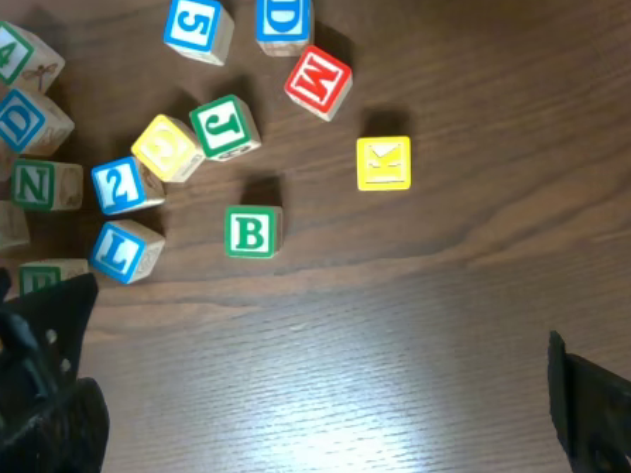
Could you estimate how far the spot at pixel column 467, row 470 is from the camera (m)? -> Around 0.308 m.
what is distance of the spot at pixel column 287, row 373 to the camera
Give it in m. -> Around 0.315 m.
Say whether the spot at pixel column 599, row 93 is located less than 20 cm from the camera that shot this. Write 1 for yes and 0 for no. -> 0
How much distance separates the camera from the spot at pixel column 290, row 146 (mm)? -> Around 300 mm.
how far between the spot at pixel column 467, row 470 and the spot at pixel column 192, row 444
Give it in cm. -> Around 19.3 cm.
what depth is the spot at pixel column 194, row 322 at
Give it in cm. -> Around 31.8 cm.
